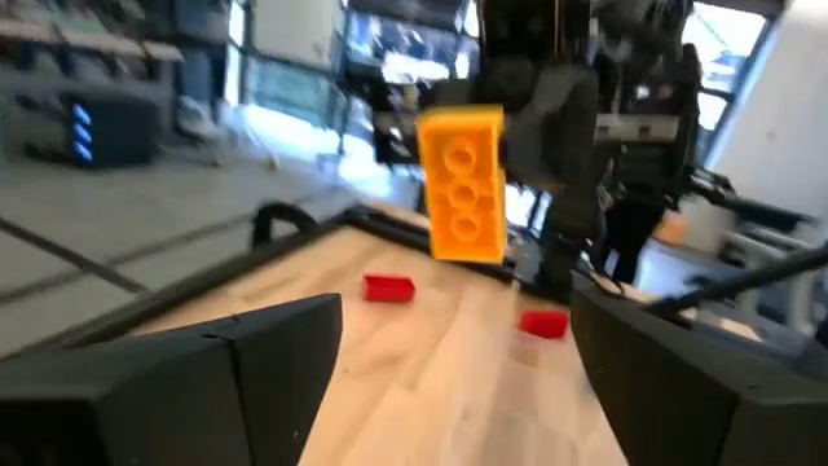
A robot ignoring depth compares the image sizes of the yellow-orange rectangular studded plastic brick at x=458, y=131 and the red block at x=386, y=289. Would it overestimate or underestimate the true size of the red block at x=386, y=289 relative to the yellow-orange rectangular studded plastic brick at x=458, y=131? underestimate
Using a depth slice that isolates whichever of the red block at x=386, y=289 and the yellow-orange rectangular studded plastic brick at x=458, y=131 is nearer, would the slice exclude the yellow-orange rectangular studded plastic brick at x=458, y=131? no
